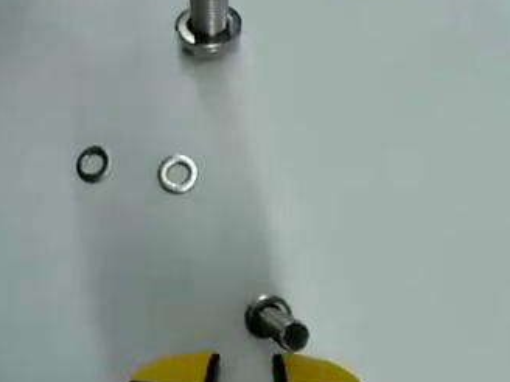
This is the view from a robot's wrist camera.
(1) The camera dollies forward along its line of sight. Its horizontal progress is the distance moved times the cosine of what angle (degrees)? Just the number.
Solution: 73
